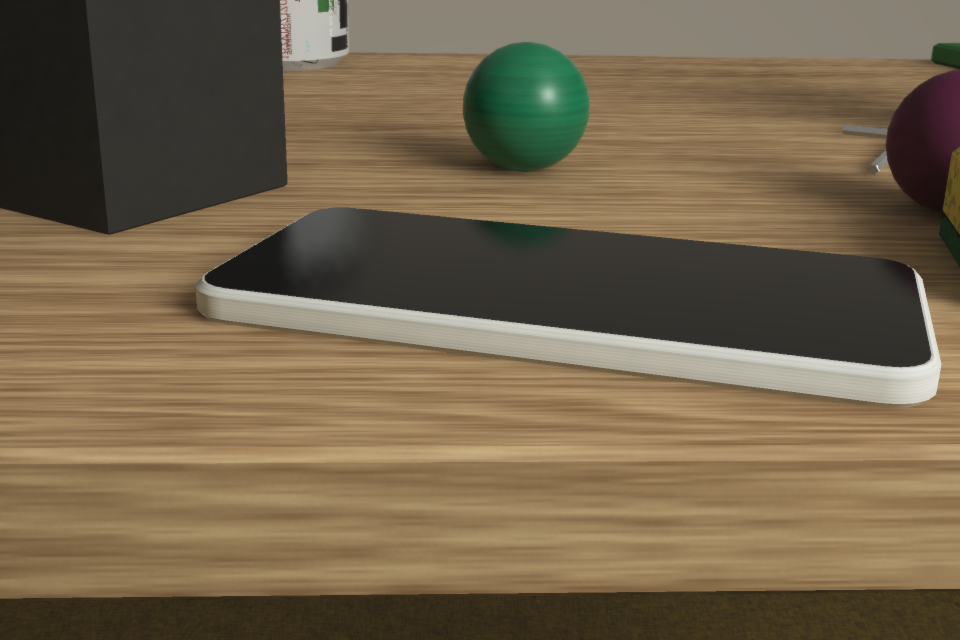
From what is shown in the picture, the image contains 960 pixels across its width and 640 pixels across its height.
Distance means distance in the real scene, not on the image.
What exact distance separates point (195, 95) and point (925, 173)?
0.21 m

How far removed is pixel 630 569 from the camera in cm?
20.2

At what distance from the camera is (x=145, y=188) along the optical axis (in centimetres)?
31.5

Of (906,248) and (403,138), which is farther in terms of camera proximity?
(403,138)

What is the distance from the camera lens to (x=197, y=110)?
0.33 m

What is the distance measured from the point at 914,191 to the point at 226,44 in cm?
20.6

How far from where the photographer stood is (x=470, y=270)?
0.26 m

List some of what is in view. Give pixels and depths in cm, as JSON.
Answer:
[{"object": "phone", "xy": [592, 302], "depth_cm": 23.9}]

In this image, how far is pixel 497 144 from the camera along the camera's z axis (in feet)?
1.22

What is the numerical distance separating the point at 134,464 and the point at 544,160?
0.708 ft

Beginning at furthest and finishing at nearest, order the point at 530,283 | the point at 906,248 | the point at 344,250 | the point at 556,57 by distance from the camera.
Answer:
the point at 556,57
the point at 906,248
the point at 344,250
the point at 530,283

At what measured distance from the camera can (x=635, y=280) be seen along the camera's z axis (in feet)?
0.83

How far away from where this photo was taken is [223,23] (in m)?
0.33

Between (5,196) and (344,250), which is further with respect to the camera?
(5,196)

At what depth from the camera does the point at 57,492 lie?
19.1 centimetres

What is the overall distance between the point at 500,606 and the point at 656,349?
4.765 feet

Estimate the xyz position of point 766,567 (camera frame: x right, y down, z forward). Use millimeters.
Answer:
(51, 44, 203)

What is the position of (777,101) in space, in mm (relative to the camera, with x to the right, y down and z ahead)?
(140, -103, 537)
